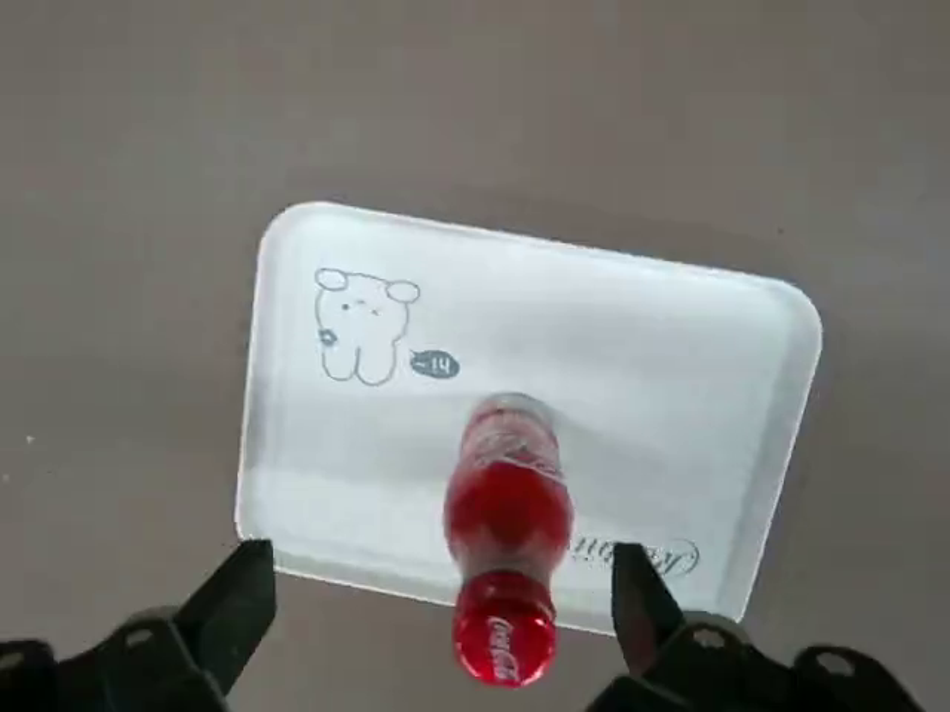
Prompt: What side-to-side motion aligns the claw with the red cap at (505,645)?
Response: right: 16 mm

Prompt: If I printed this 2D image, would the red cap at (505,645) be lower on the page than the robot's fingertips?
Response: yes

